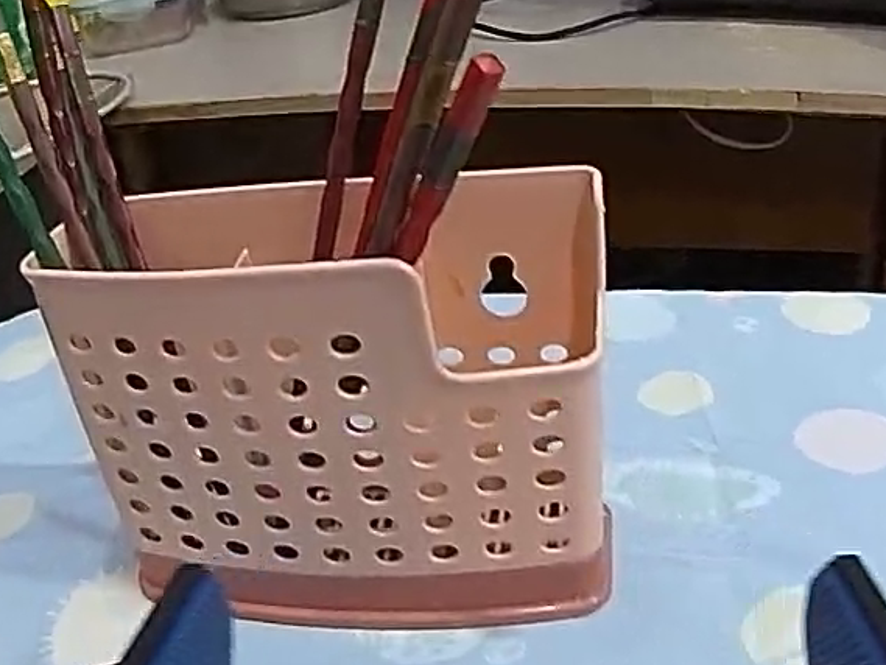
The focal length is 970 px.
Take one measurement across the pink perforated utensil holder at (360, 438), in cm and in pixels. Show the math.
Actual span: about 15.9 cm
Opposite edges: (310, 182), (335, 622)
Span in the image = sqrt((335 - 310)^2 + (622 - 182)^2) = 441 px
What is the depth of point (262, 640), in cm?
33.3
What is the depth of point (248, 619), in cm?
34.2
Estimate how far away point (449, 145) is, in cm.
23.5
